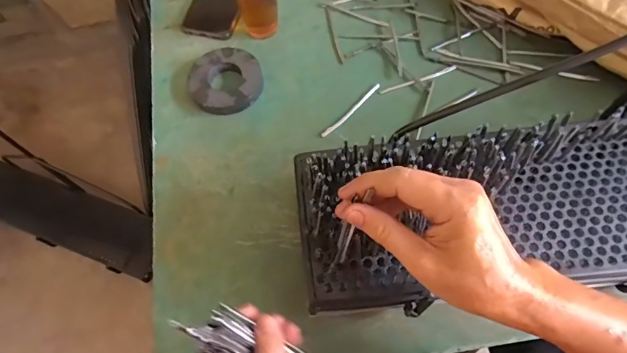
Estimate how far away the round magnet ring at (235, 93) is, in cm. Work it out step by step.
Opposite edges: (187, 82), (263, 82)
Physical size: about 10.1 cm
Apparent size = 263 - 187 = 76 px
Focal length: about 410 px
Depth = focal length * physical size / apparent size = 410 * 10.1 / 76 = 54.5 cm
